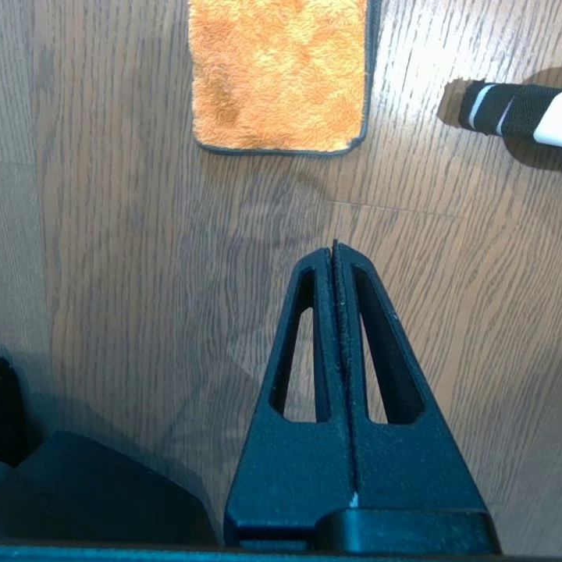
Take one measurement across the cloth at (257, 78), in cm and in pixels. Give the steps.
Actual span ≈ 13.4 cm
Edge pixels: (193, 78), (371, 78)
Span in pixels = 371 − 193 = 178 px
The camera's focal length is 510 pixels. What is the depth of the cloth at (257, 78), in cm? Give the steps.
Depth = focal length × actual span / span in pixels = 510 × 13.4 / 178 = 38.4 cm
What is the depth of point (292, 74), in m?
0.376
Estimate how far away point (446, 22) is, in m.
0.362
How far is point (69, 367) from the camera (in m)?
0.499
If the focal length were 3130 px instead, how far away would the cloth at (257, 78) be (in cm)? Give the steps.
Depth = focal length × actual span / span in pixels = 3130 × 13.4 / 178 = 235.6 cm
